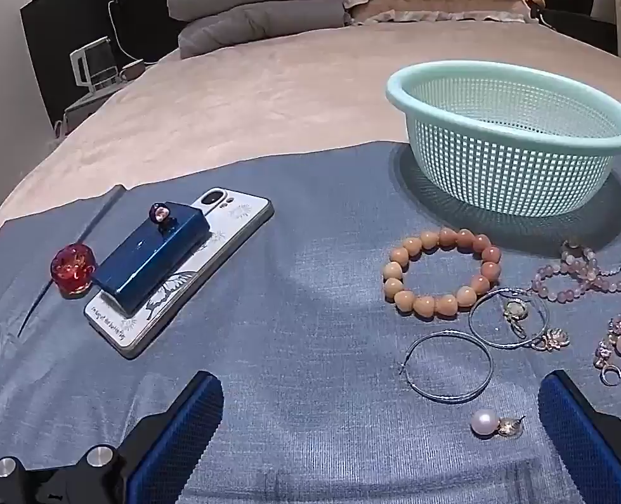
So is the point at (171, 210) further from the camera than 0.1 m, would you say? yes
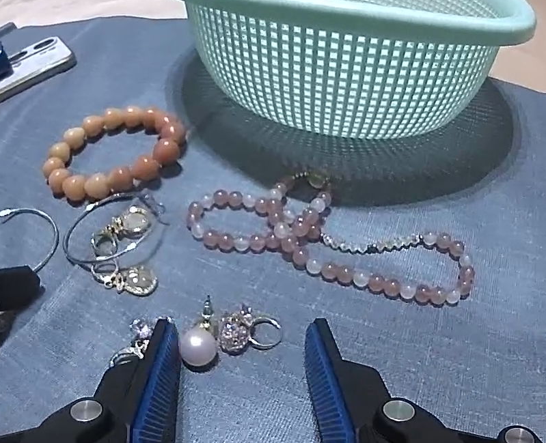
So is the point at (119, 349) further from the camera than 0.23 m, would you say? no
